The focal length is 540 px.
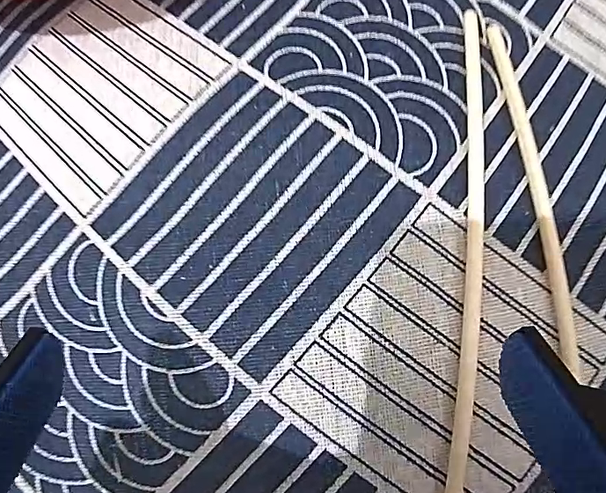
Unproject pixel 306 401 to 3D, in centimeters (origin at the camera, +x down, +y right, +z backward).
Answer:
(4.3, 0.1, -14.7)

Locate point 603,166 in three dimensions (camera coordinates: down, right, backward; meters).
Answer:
(-0.023, 0.098, -0.155)

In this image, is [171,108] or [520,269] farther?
[171,108]

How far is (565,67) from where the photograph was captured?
164 mm

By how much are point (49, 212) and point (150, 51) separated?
0.067m

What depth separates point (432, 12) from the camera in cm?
17.2

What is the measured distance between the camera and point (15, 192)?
0.556 feet

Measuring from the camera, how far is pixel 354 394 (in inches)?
5.77

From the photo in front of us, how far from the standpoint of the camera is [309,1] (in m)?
0.178

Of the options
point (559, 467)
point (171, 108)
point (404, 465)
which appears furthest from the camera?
point (171, 108)

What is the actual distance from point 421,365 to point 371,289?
26mm

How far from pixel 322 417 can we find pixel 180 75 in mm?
119

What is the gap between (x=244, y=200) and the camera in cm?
16.2

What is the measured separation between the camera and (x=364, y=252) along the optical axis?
156 millimetres

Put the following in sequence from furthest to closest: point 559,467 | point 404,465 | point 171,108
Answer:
point 171,108
point 404,465
point 559,467

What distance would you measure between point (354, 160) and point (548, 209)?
0.062m

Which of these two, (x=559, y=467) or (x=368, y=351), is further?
(x=368, y=351)

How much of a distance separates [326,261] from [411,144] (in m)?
0.044

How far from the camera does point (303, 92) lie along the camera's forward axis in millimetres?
169

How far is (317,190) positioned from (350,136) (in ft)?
0.067

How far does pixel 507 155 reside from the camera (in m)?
0.159

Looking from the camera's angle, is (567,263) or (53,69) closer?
(567,263)

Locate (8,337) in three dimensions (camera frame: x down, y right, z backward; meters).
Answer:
(0.032, -0.094, -0.155)
